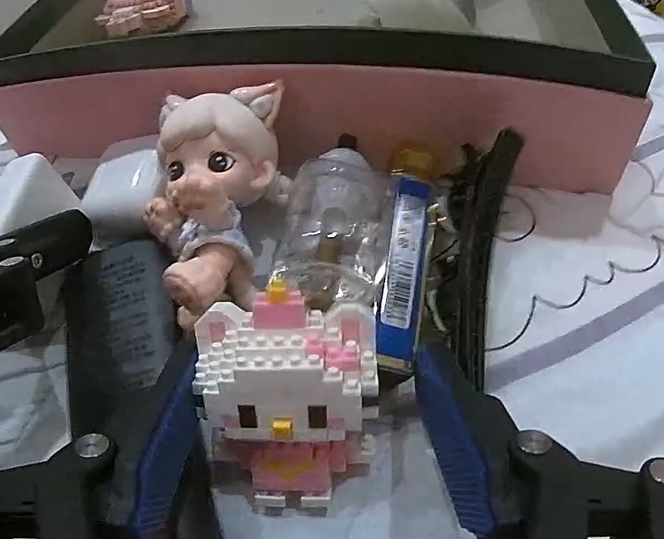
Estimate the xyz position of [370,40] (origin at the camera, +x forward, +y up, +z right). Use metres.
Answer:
(0.131, 0.069, 0.012)

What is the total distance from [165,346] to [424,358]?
3.02 inches

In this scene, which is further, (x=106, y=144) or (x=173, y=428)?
(x=106, y=144)

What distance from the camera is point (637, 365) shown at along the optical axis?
0.126 meters

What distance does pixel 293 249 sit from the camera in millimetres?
133

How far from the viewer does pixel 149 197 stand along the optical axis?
6.20 inches

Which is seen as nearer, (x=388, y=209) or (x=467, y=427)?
(x=467, y=427)

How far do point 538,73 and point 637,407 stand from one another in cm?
10.7

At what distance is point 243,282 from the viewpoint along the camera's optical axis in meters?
0.136

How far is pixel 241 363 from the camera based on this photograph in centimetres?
9.9

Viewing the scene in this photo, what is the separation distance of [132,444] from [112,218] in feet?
0.352

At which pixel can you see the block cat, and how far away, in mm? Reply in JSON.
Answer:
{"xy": [291, 386], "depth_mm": 99}

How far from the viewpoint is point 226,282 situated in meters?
0.132

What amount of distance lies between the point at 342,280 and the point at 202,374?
0.144 ft

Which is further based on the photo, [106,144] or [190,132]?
[106,144]

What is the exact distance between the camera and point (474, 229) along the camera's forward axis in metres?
0.143

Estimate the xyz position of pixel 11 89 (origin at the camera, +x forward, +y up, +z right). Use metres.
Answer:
(0.165, 0.078, -0.143)

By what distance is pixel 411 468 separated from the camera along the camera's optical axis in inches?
4.71
